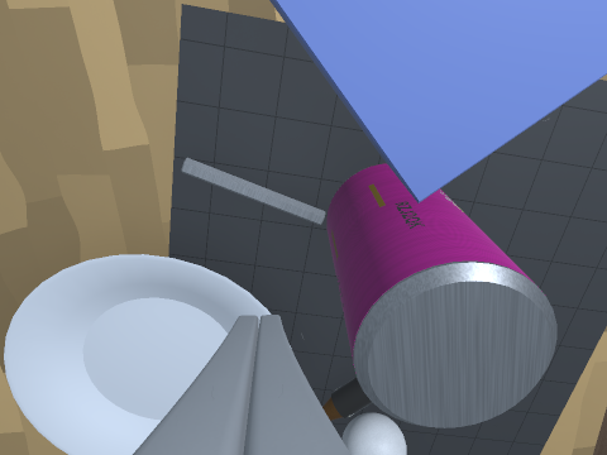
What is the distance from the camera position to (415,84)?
15.1 cm

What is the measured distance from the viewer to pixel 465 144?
0.160 meters

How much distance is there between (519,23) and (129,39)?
0.562 feet

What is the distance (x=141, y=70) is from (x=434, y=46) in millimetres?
145

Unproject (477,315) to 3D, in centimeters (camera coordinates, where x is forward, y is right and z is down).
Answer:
(13.4, 5.3, 2.7)

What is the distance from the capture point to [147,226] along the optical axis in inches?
9.94

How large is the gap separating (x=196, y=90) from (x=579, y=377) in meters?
0.308

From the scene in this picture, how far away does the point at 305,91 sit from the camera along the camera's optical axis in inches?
8.83

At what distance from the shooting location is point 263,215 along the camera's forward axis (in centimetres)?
25.0

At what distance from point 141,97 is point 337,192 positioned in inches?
4.42

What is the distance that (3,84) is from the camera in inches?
8.67

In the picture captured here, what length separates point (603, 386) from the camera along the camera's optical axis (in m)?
0.309

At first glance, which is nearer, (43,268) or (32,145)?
(32,145)

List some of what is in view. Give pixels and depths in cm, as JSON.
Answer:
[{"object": "ball", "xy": [373, 436], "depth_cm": 27.9}, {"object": "plate", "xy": [116, 346], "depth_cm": 27.8}, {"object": "can", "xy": [433, 306], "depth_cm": 13.2}]

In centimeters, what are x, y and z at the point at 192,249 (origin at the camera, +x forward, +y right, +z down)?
(25.7, -6.5, 1.3)

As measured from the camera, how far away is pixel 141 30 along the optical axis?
21.3cm
